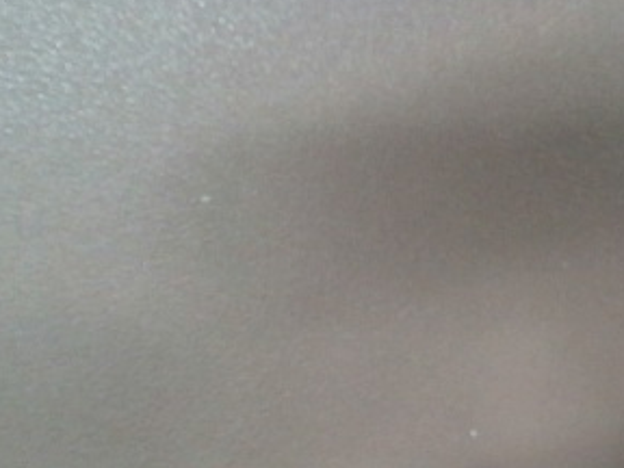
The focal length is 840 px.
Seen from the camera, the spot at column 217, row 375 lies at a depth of 5.5 in.
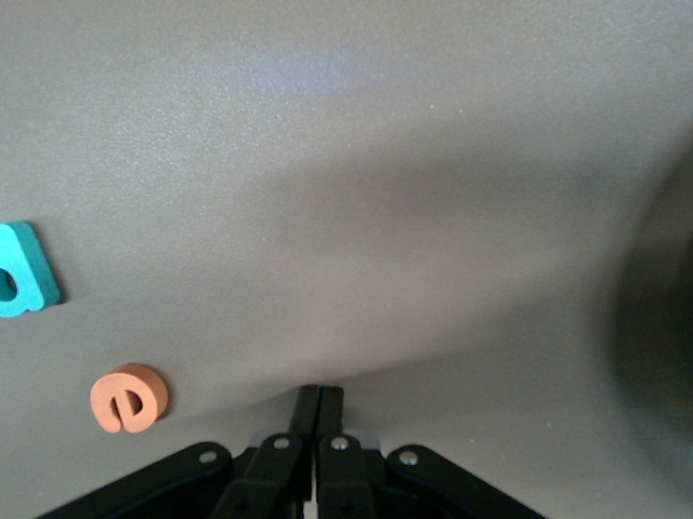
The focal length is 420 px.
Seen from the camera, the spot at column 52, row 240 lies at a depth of 5.8 in.
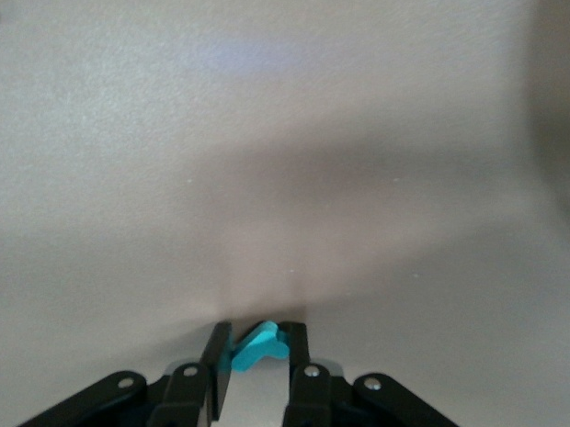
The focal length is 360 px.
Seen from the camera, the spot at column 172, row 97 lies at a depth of 5.4 in.
